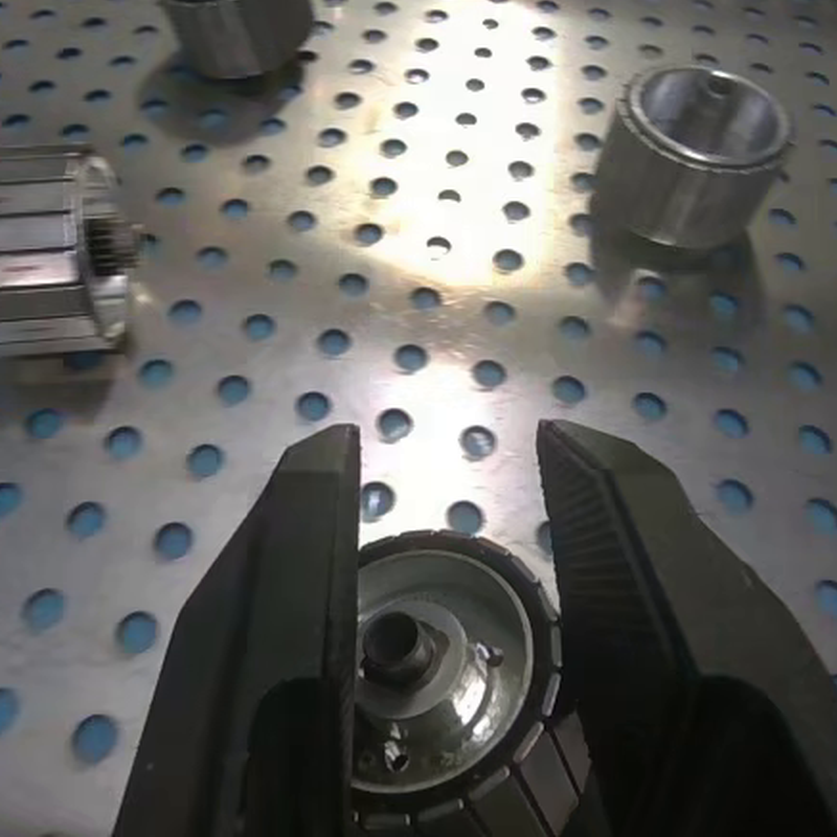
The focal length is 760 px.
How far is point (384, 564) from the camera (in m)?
0.113
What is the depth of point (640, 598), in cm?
6.9
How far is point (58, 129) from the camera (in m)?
0.190
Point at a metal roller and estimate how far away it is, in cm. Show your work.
Position in the image: (700, 138)
Edges: (667, 245), (720, 71)
Apparent span = √((720 − 667)² + (245 − 71)²) = 182 px
Physical span ≈ 3.9 cm
Depth = focal length × physical span ÷ apparent span = 760 × 3.9 ÷ 182 = 16.3 cm
